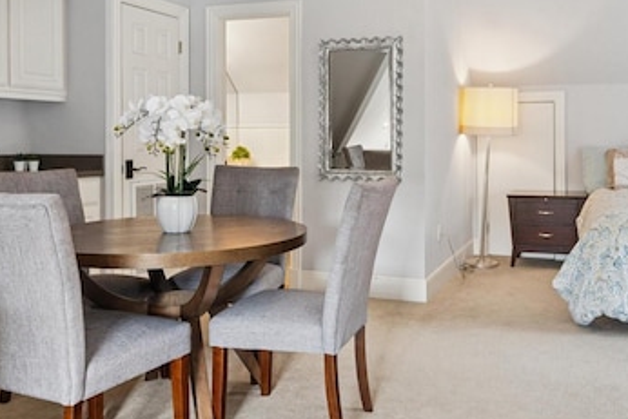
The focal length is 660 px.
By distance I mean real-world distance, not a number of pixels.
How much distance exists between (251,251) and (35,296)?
0.64m

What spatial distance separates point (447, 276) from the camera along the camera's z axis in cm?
493

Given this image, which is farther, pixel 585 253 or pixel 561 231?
pixel 561 231

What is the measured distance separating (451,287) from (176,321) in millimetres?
2802

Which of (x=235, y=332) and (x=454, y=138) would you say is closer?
(x=235, y=332)

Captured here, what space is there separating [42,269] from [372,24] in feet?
9.87

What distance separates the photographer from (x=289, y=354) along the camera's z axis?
3375mm

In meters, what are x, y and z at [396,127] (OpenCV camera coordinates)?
(0.55, -0.54, 4.31)

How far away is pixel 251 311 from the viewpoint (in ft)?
7.92

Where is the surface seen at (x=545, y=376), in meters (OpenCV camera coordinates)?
(1.06, 0.76, 2.95)

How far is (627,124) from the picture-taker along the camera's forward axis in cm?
549

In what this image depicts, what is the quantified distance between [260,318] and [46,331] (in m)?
0.70

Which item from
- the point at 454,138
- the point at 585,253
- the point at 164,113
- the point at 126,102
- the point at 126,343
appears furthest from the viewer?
the point at 454,138

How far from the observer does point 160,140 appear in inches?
99.8

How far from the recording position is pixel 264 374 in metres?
2.84

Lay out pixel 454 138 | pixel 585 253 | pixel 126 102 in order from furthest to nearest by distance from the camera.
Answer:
1. pixel 454 138
2. pixel 126 102
3. pixel 585 253

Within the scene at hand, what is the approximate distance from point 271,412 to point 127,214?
2134mm

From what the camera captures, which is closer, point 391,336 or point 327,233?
point 391,336

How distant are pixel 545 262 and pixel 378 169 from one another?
2.13 metres

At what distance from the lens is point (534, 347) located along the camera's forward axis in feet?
11.0

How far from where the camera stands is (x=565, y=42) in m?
5.25

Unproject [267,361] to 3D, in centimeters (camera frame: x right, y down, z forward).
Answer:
(-18, 63, 284)

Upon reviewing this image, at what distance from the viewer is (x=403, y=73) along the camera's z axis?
14.0 ft
